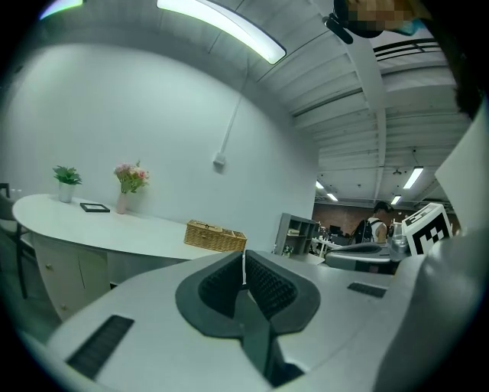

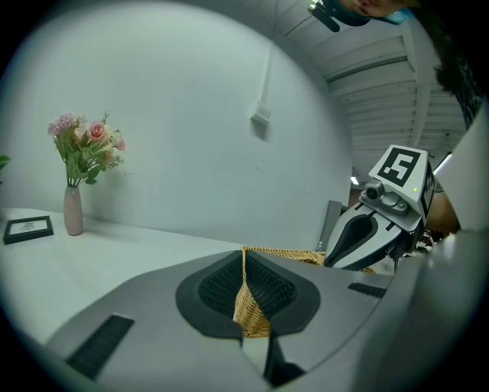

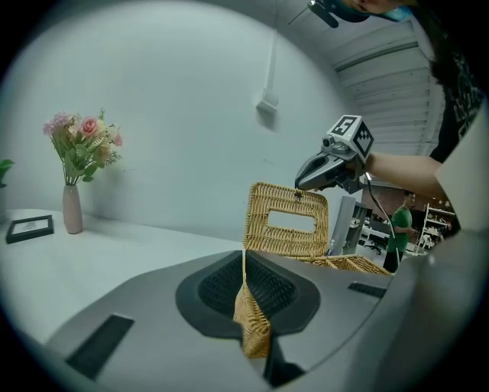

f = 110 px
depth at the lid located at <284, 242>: 200 mm
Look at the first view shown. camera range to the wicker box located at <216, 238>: 547 mm
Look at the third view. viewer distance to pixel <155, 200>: 344 mm
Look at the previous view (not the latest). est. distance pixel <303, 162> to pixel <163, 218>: 883 mm
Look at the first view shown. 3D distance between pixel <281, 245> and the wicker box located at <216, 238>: 1171 mm
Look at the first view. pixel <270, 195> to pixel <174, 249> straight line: 1193 mm
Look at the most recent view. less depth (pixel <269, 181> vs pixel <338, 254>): Pixel <269, 181>
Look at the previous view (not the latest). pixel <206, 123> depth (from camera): 417 mm
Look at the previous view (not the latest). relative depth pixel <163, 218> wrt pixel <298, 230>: -447 mm
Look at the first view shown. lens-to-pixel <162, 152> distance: 757 mm
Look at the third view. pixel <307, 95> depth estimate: 584 mm
